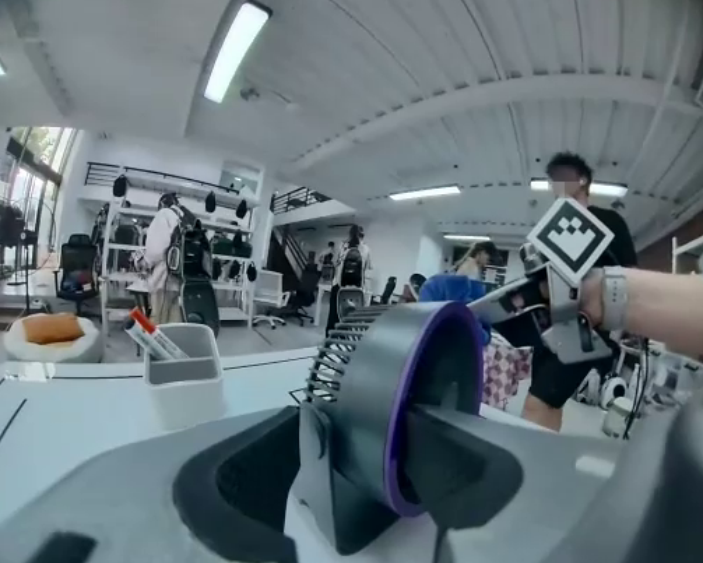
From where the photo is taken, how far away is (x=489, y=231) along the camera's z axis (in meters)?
4.74

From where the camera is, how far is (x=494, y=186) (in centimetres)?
304.1

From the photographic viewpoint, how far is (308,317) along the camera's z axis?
12.432 ft

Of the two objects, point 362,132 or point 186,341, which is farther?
point 362,132

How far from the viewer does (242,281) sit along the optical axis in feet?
10.06

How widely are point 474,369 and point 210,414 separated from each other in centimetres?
30.3

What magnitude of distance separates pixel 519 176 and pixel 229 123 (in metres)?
4.23

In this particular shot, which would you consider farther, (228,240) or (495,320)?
(228,240)

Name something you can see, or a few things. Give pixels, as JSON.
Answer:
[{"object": "fan", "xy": [394, 370]}]

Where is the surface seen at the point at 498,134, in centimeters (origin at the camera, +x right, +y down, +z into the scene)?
(168.6, -175.3, 192.5)

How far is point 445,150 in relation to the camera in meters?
2.55

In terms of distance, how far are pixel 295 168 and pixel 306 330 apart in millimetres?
2818

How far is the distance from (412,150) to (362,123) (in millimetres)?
834

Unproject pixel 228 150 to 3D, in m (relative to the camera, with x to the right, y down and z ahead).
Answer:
(-1.930, -2.123, 2.833)

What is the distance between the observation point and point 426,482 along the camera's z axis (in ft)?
0.22

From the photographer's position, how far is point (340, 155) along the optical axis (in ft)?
10.53

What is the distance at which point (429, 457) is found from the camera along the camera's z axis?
7.0 centimetres

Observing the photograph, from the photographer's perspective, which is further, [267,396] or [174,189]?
[174,189]
